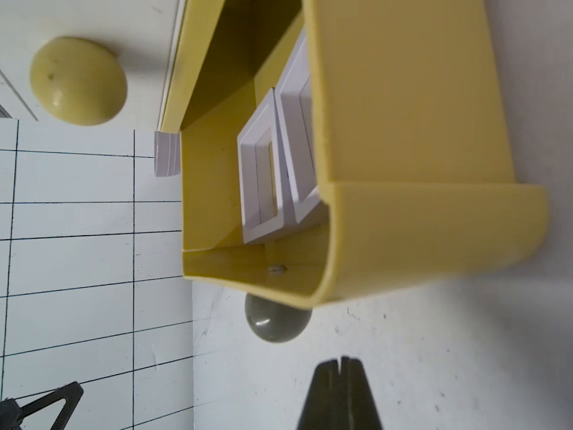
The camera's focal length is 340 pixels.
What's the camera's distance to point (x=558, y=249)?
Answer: 0.071 m
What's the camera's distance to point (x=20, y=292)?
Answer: 0.604 m
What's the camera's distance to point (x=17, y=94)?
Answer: 0.174 m
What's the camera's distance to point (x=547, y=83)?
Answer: 0.070 m
